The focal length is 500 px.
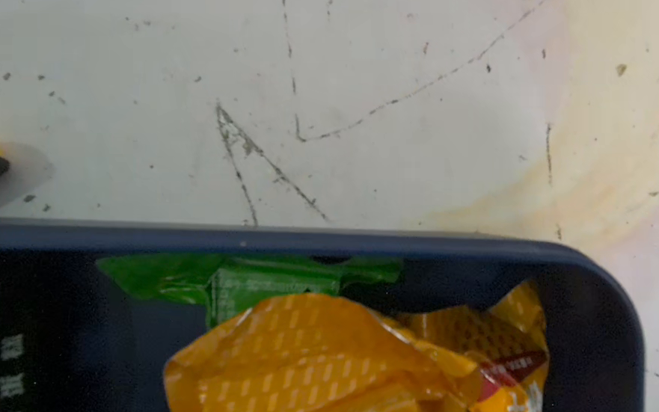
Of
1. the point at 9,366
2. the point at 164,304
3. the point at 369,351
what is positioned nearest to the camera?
the point at 369,351

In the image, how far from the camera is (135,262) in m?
0.128

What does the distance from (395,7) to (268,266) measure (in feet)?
0.277

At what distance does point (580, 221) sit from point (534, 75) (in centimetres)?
4.8

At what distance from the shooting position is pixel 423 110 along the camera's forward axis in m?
0.157

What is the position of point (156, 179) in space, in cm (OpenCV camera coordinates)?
(-4.7, -0.7, 15.7)

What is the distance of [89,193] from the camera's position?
0.516 feet

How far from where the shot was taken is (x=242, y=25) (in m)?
0.158

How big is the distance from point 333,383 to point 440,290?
5.9 centimetres

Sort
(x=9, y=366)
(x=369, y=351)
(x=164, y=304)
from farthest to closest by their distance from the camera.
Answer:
1. (x=164, y=304)
2. (x=9, y=366)
3. (x=369, y=351)

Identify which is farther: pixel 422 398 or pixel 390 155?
pixel 390 155

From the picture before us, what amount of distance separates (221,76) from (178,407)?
8.8 centimetres

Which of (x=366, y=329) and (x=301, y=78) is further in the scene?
(x=301, y=78)

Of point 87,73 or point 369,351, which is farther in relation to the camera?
point 87,73

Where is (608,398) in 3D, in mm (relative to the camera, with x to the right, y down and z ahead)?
(66, 43, 108)

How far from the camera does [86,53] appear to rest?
0.518 feet

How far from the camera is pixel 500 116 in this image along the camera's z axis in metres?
0.157

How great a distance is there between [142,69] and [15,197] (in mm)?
47

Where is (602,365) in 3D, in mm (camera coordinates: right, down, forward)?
(66, 36, 111)

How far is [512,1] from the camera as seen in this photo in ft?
0.517

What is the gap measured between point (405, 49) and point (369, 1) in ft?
0.057

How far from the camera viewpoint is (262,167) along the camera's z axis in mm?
157

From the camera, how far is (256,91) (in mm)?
157
